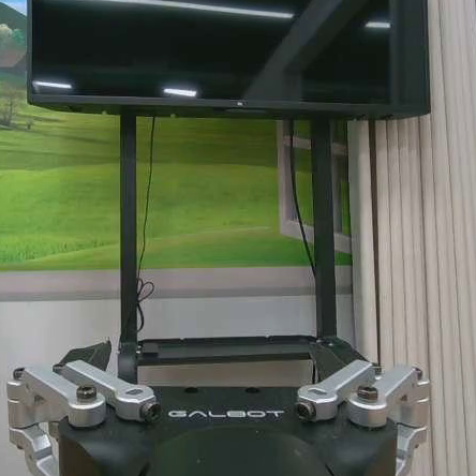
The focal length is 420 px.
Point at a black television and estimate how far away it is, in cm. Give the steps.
Location: (192, 55)
Endpoints: (28, 55), (428, 55)
Apparent span = 428 - 28 = 400 px
Actual span ≈ 94.9 cm
Depth = focal length * actual span / apparent span = 420 * 94.9 / 400 = 99.6 cm
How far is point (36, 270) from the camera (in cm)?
117.2
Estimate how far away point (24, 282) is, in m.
1.168
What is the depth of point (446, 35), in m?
1.132
